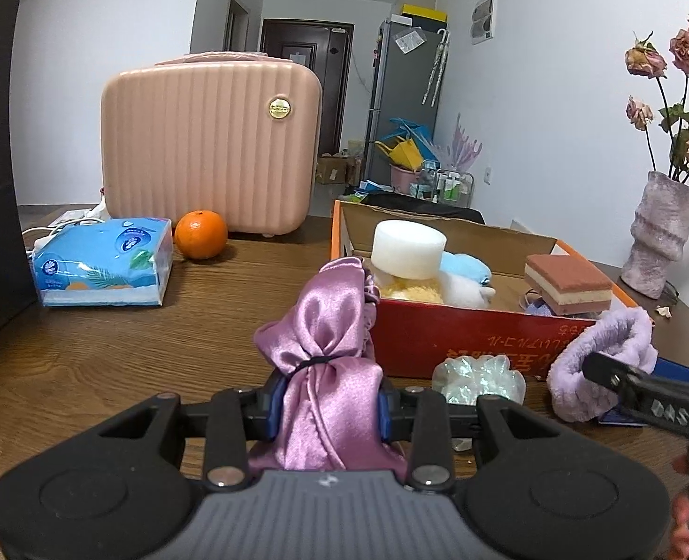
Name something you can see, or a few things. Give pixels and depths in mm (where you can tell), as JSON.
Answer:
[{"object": "wooden table", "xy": [97, 350], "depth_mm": 227}, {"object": "iridescent mesh ball", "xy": [478, 380]}, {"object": "pink ribbed case", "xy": [210, 142], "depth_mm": 383}, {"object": "blue tissue pack", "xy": [103, 263], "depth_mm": 258}, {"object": "pouch", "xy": [326, 387], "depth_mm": 116}, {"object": "white foam cylinder", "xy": [408, 254], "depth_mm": 266}]

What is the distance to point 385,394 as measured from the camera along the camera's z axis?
0.365ft

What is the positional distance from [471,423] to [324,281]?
0.083m

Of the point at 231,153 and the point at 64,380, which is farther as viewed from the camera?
the point at 231,153

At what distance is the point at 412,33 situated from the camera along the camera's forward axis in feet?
7.615

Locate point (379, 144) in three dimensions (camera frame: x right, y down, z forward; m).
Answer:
(0.289, -1.082, 2.659)

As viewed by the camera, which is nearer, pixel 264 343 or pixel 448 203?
pixel 264 343

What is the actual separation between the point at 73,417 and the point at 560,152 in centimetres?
150.1

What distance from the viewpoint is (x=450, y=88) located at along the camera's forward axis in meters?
2.335

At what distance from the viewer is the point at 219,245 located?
1.259 feet

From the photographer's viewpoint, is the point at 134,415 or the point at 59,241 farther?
the point at 59,241

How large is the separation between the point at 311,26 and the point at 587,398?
15.636ft

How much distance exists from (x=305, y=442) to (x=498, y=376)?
0.137 m

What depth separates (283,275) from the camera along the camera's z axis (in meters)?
0.379

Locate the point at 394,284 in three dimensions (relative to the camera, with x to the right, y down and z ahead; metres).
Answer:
(0.040, 0.003, 0.279)

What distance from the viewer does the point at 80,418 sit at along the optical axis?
0.169 m

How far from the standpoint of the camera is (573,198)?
40.91 inches

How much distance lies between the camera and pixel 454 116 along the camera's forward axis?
7.491ft
